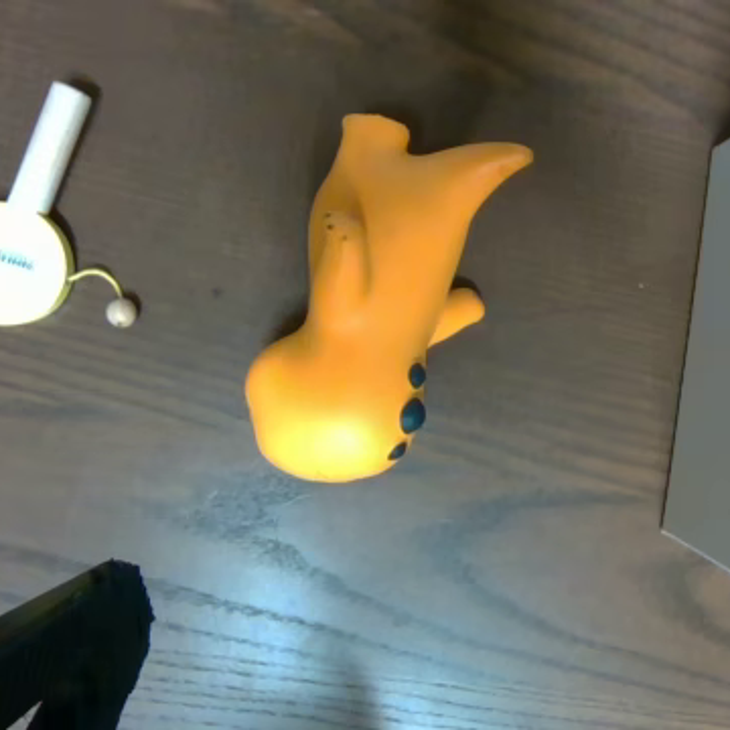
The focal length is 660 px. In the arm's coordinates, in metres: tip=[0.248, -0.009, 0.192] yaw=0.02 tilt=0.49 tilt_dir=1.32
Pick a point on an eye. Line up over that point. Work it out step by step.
Eye: at (414, 412)
Spot straight below the gripper: (388, 462)
Error right in the image ≈ 0.009 m
Error up in the image ≈ 0.019 m
Image right, in the arm's axes = (cos(yaw), sin(yaw)) = (cos(0.02), sin(0.02)) = (1.000, 0.020)
Image up, in the arm's axes = (-sin(yaw), cos(yaw)) = (-0.020, 1.000)
Move = error right × image right + error up × image up = 0.009 × (1.000, 0.020) + 0.019 × (-0.020, 1.000) = (0.009, 0.019) m
Target = tip + move = (0.248, -0.009) + (0.009, 0.019) = (0.257, 0.010) m
Distance to move = √(0.009² + 0.019²) = 0.021 m
Lined up before moving (within 0.02 m)? 0.021 ≥ 0.02, so no
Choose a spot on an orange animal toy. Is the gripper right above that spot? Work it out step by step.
Orange animal toy: at (337, 376)
Spot straight below the gripper: (388, 462)
Error right in the image ≈ -0.018 m
Error up in the image ≈ 0.032 m
Image right, in the arm's axes = (cos(yaw), sin(yaw)) = (cos(0.02), sin(0.02)) = (1.000, 0.020)
Image up, in the arm's axes = (-sin(yaw), cos(yaw)) = (-0.020, 1.000)
Move = error right × image right + error up × image up = -0.018 × (1.000, 0.020) + 0.032 × (-0.020, 1.000) = (-0.019, 0.032) m
Target = tip + move = (0.248, -0.009) + (-0.019, 0.032) = (0.229, 0.023) m
Distance to move = √((-0.019)² + 0.032²) = 0.037 m
Lined up (within 0.02 m)? 0.037 ≥ 0.02, so no
